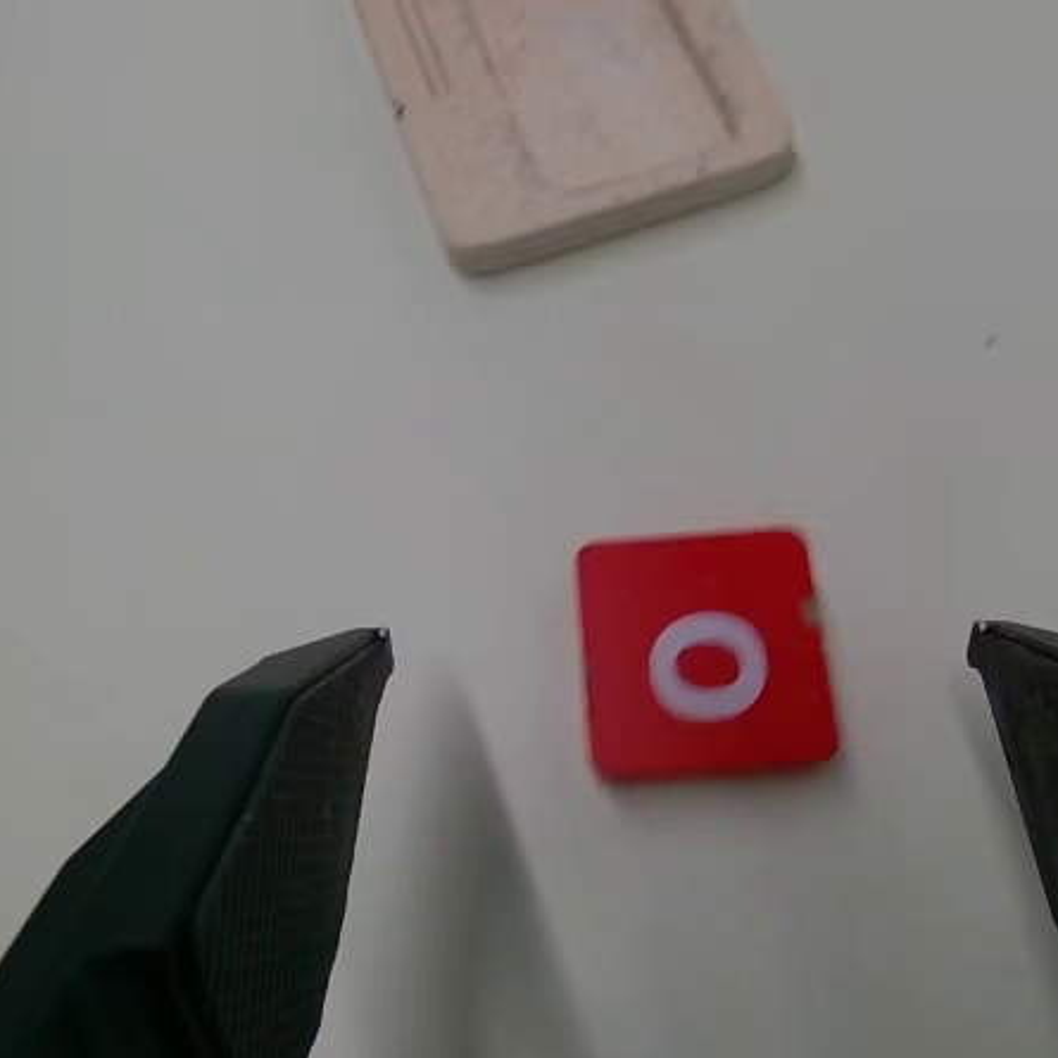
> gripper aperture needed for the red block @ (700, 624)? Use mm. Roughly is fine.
30 millimeters
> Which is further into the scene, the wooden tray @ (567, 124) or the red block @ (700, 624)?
the wooden tray
